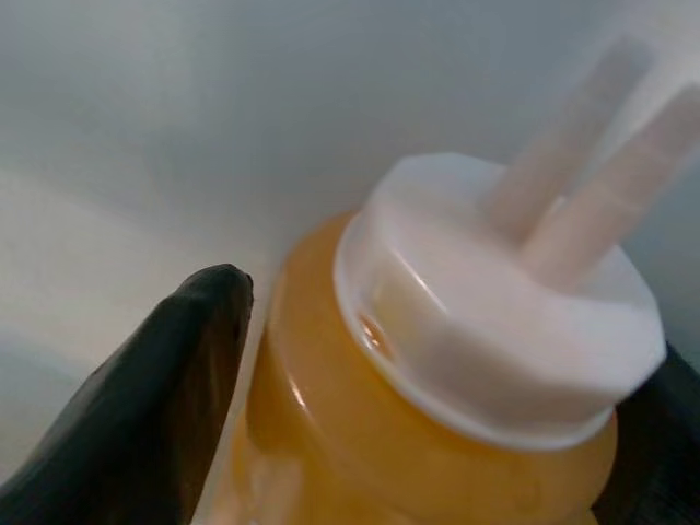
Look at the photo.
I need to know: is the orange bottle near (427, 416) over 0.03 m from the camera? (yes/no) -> yes
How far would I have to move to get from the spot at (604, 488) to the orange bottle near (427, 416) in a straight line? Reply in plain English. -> It's about 0.035 m.
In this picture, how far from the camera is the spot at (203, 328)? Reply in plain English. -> The spot at (203, 328) sits about 0.068 m away.
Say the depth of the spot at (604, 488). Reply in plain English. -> It's about 0.068 m away.
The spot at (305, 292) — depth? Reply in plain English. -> Around 0.070 m.
